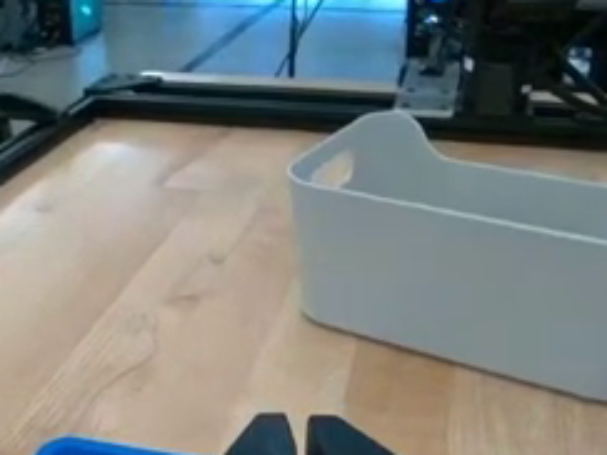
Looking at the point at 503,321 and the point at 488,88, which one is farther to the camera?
the point at 488,88

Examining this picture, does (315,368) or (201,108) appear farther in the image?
(201,108)

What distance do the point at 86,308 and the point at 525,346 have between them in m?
0.241

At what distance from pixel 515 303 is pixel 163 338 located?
0.594 feet

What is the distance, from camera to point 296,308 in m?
0.466

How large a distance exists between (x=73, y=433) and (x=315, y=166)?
198 mm

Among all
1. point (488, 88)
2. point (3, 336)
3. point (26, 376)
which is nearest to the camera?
point (26, 376)

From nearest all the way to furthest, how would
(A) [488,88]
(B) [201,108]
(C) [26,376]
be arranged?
(C) [26,376] → (A) [488,88] → (B) [201,108]

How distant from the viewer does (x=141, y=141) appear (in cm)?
73.2

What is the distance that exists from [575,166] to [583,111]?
0.289 feet

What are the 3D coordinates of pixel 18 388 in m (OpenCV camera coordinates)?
(-0.142, 0.080, 0.386)

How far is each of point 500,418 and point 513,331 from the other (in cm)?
4.3

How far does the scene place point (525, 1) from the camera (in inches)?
26.12

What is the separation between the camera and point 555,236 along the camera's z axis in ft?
1.200

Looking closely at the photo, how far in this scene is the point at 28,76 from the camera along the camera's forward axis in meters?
3.591

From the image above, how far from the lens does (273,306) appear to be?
465 mm

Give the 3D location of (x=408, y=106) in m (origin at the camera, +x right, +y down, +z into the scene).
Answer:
(0.092, -0.107, 0.754)

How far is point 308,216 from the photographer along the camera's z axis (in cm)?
41.4

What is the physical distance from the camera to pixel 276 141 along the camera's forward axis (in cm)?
73.4

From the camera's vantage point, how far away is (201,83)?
83.4 centimetres

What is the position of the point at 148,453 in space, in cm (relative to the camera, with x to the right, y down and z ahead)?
(-5.1, 7.5, 25.9)

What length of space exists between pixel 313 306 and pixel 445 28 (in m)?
0.373
